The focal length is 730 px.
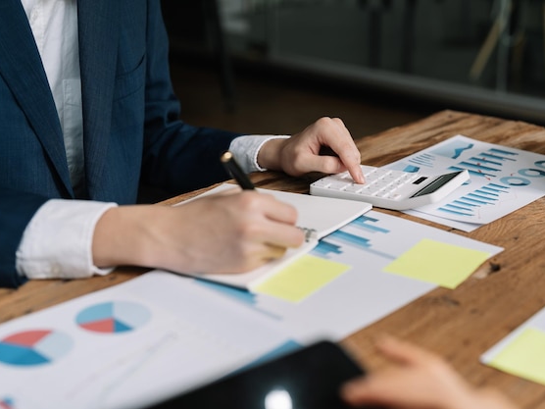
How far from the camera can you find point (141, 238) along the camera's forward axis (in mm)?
811

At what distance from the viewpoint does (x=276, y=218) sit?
799 mm

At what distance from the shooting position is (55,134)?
1.09m

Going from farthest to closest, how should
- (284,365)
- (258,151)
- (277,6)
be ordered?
1. (277,6)
2. (258,151)
3. (284,365)

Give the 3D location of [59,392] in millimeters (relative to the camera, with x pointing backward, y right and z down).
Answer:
(-613, -179, 158)

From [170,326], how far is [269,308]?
0.10 meters

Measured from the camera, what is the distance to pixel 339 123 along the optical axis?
1.12 m

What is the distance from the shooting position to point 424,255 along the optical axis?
86 centimetres

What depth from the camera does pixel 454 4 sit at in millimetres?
3708

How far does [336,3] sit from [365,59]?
1.20 feet

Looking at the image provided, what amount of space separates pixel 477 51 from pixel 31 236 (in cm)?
329

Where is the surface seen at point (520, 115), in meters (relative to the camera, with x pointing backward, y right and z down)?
(-3.61, 1.22, -0.44)

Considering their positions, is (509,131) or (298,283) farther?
(509,131)

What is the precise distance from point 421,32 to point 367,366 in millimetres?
3538

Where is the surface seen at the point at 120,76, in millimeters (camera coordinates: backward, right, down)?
(-1239, -258, -216)

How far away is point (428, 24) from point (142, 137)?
2.90 metres

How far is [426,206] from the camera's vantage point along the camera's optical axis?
1.01 meters

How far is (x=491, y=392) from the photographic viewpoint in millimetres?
546

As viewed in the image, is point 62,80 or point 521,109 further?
point 521,109

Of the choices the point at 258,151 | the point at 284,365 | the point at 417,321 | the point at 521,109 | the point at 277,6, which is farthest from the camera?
the point at 277,6

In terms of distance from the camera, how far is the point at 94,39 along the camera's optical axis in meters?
1.16

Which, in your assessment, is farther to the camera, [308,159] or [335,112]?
[335,112]

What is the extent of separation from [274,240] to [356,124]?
3.09 metres
